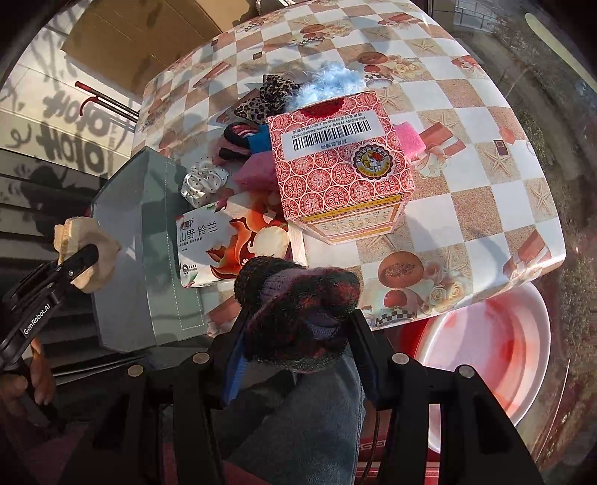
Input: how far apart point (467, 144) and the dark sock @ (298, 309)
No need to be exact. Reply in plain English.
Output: They're about 0.31 m apart.
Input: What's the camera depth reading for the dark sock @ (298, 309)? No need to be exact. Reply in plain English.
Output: It's about 0.10 m away.
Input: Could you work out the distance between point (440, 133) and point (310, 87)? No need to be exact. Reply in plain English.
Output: Just about 0.18 m.
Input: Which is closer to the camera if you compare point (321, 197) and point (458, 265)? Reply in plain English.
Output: It's point (321, 197).
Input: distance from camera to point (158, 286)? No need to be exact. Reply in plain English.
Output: Its depth is about 0.24 m.
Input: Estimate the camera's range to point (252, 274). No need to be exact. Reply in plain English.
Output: Its depth is about 0.12 m.
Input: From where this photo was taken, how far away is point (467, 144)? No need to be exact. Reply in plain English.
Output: Depth: 0.22 m.
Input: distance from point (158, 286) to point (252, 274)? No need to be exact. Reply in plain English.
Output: roughly 0.19 m
